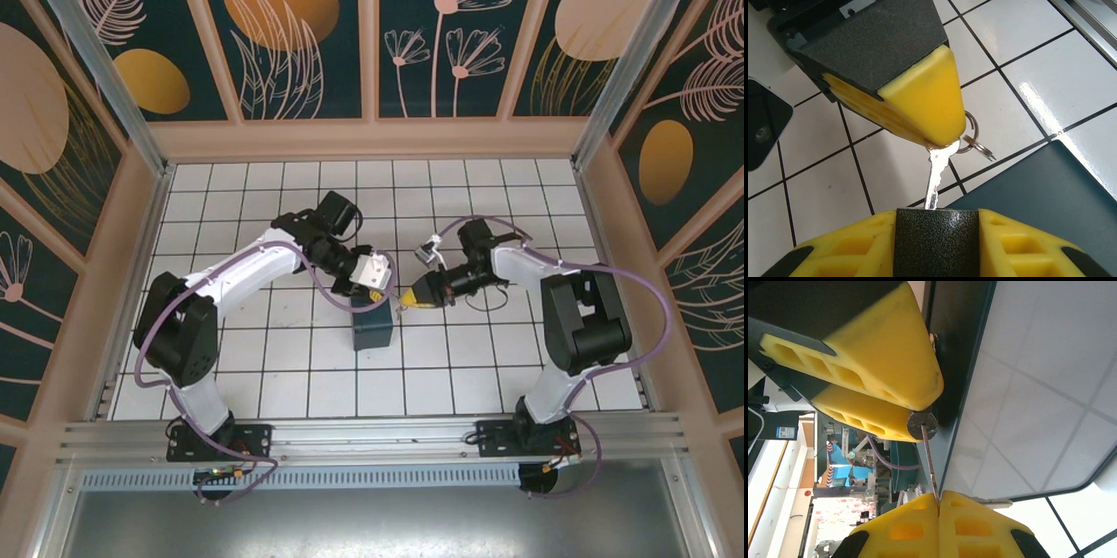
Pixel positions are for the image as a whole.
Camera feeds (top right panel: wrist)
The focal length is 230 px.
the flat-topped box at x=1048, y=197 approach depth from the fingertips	9 centimeters
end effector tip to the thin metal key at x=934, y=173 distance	2 centimeters
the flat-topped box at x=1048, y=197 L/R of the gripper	right
